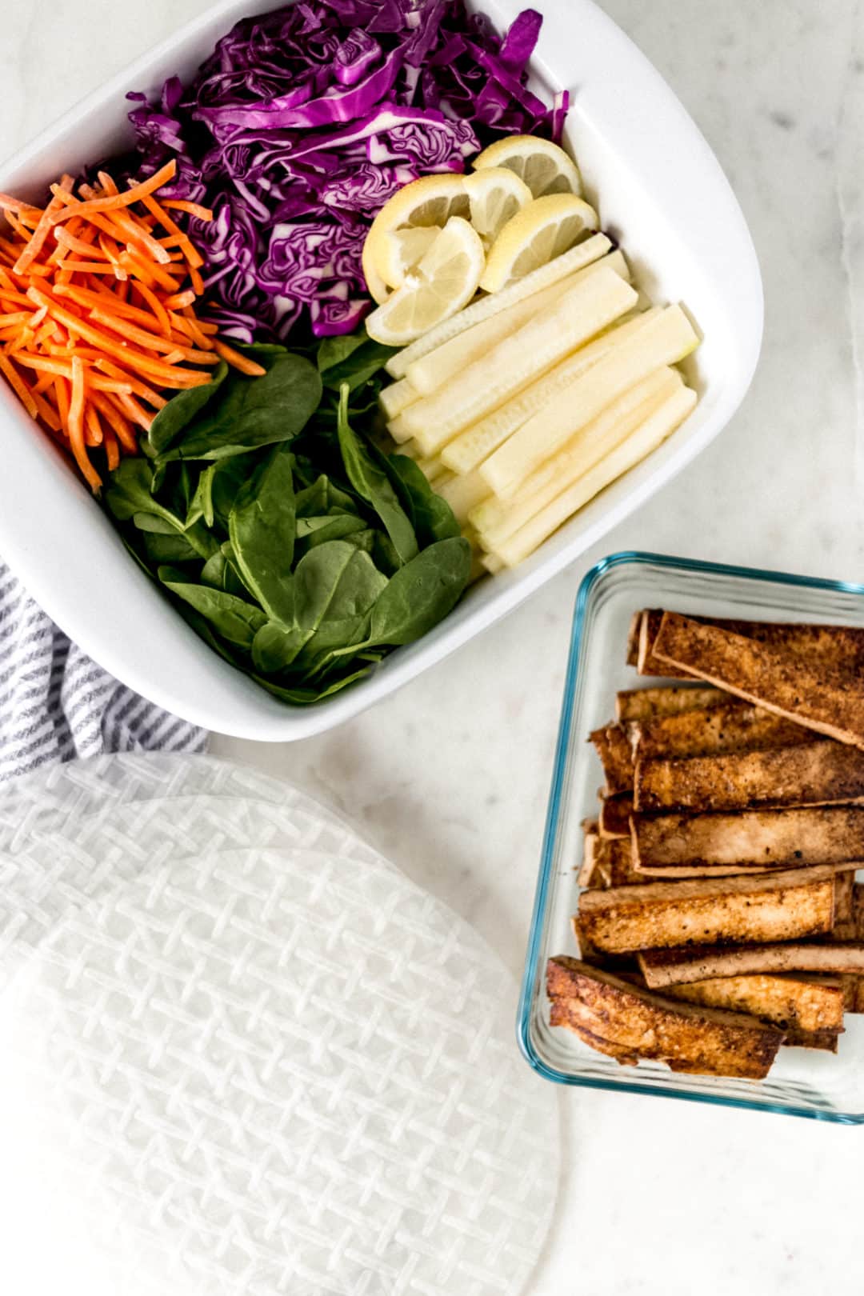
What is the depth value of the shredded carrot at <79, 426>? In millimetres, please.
That's 618mm.
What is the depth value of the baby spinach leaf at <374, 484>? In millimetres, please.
That's 636mm.
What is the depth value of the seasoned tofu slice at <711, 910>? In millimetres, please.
That's 665mm.
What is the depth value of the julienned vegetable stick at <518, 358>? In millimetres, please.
That's 647mm.
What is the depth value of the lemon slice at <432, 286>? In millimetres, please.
That's 643mm.
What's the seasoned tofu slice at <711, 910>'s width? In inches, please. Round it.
1in or so.
